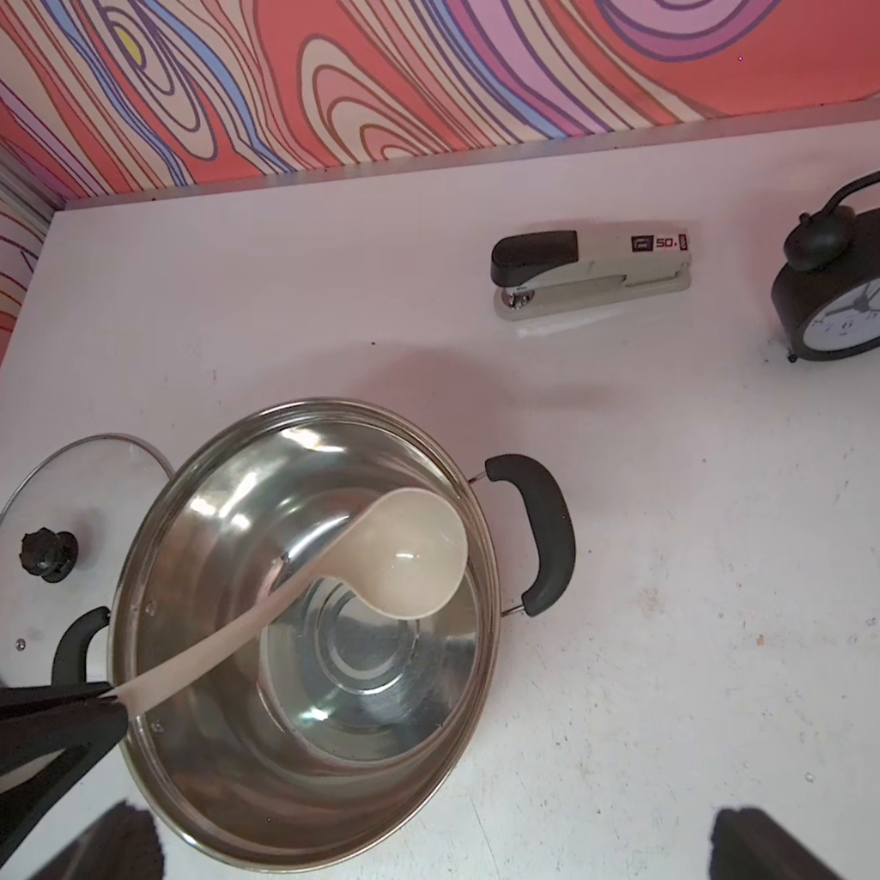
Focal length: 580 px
| closer one (the black alarm clock at 864,281, the pot at 304,749) | black alarm clock |
| the spoon at 396,552 depth value (cm) | 35.2 |
| point-to-point distance the stapler at 561,270–the black alarm clock at 864,281 (cm) | 19.4 |
| the stapler at 561,270 end-to-end length (cm) | 14.5 |
